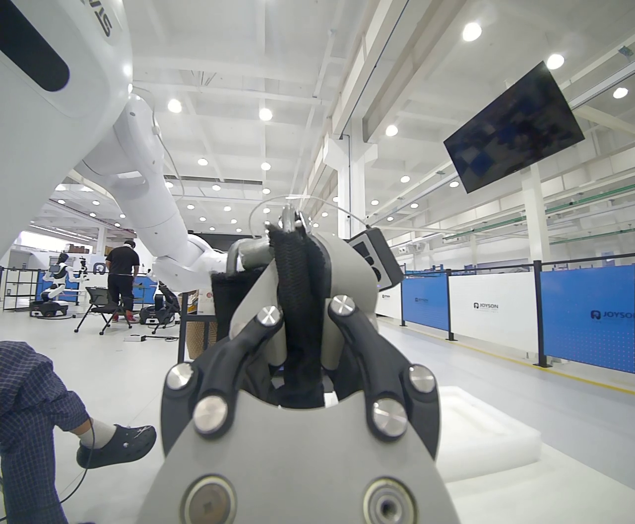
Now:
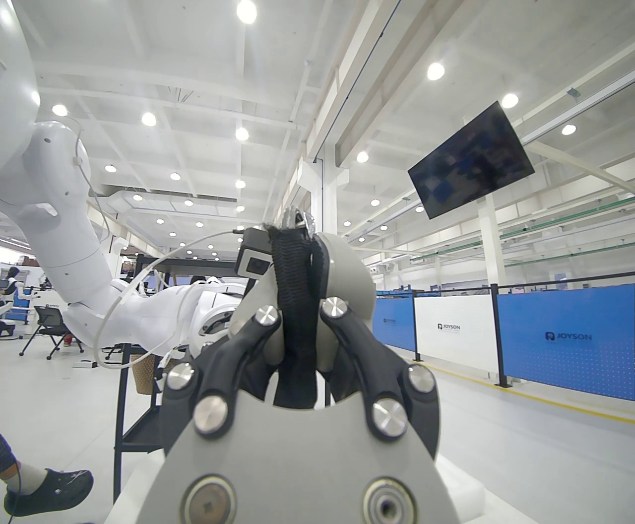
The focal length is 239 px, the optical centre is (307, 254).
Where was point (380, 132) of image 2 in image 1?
[410, 102]
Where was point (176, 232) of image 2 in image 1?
[206, 217]
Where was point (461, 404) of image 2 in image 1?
[497, 382]
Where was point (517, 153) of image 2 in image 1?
[565, 118]
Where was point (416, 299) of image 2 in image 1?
[451, 278]
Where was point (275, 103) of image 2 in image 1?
[299, 79]
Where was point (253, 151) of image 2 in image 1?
[277, 131]
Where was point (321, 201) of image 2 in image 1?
[348, 179]
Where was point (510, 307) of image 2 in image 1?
[553, 285]
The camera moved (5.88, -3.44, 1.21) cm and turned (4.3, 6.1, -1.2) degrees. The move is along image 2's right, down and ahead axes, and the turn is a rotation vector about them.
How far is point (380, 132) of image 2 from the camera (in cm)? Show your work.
Match in image 1: (410, 102)
Lens distortion: too large to triangulate
Depth by eye: about 399.1 cm
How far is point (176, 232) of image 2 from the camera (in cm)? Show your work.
Match in image 1: (206, 217)
Lens distortion: small
Corrected for the turn = (206, 217) rotated by (-4.3, -6.1, 1.2) degrees = (176, 231)
Shift in y = 231 - 232 = -1 px, too small to triangulate
Depth by eye: about 628.9 cm
